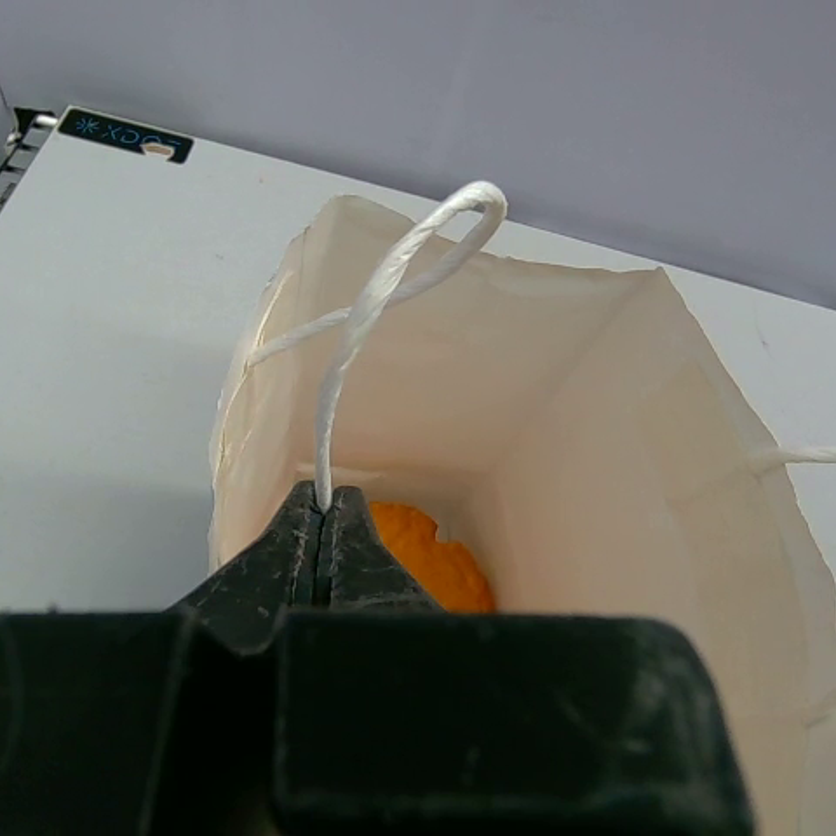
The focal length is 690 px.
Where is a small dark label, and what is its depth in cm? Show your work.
Pixel: (100, 129)
Edge pixels: (64, 119), (188, 151)
Apparent span = √((188 − 64)² + (151 − 119)²) = 128 px
True span ≈ 11.1 cm
Depth = focal length × true span ÷ apparent span = 690 × 11.1 ÷ 128 = 59.8 cm
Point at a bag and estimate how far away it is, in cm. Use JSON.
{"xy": [552, 408], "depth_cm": 30.2}
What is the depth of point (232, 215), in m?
0.57
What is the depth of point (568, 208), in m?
0.61
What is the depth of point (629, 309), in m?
0.24
